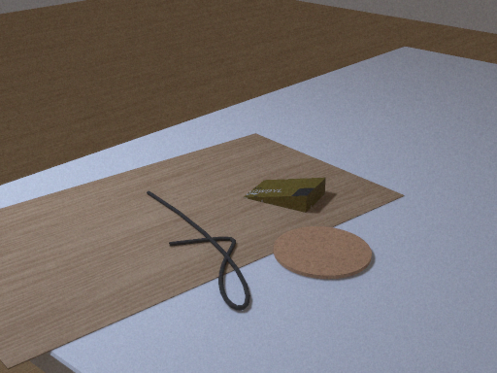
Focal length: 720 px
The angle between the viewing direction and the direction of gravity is 65°.
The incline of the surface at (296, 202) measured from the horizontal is 90°.
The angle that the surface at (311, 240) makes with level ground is 0°.
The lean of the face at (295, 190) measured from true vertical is 75°.
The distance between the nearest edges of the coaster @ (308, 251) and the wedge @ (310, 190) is 41 millimetres.
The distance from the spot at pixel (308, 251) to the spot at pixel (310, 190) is 110 millimetres.
